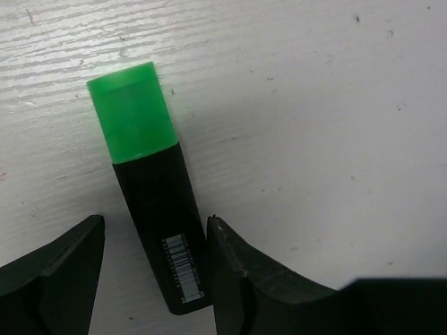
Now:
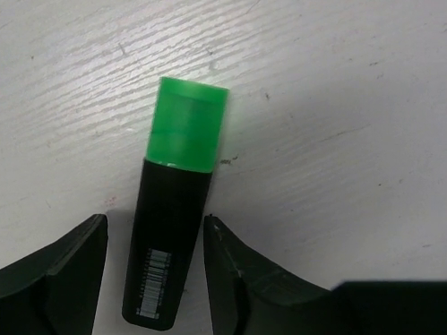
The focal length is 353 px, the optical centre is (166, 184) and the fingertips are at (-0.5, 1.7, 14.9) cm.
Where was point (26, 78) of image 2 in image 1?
out of view
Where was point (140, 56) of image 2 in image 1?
[48, 28]
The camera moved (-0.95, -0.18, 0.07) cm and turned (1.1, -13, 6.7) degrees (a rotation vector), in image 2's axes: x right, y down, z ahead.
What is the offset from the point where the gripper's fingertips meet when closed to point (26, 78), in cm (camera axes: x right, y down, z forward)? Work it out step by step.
Same point in image 1: out of view, so can't triangulate
Depth by eye ≈ 14.6 cm
Right of the camera = (x - centre x) · depth / focal length = (26 - 166) · 14.6 / 353 = -5.8 cm
Down from the camera = (y - centre y) · depth / focal length = (78 - 184) · 14.6 / 353 = -4.4 cm
Offset = (right, down, depth) - fingertips = (-5.8, -4.4, 14.6) - (-0.5, 1.7, 14.9) = (-5.3, -6.1, -0.3) cm
Would the fingertips close on that exact spot? no
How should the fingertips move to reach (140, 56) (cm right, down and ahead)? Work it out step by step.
Same point in image 1: (48, 28)
Lens distortion: small
Without the rotation = (48, 28) rotated by (-1.1, 13, -6.7) degrees = (117, 53)
Disparity in x = 117 - 140 = -23 px
Pixels from centre = 117 - 166 = -49 px
Depth = (focal length · move right - pixels from centre · move ahead) / disparity = (353 · (-0.95) - (-49) · 0.07) / (-23) = (-335.35 - (-3.43)) / (-23) = -331.92 / (-23) = 14.4 cm
Right of the camera = (x - centre x) · depth / focal length = (140 - 166) · 14.4 / 353 = -1.1 cm
Down from the camera = (y - centre y) · depth / focal length = (56 - 184) · 14.4 / 353 = -5.2 cm
Offset = (right, down, depth) - fingertips = (-1.1, -5.2, 14.4) - (-0.5, 1.7, 14.9) = (-0.6, -6.9, -0.5) cm
Would the fingertips close on that exact spot? no
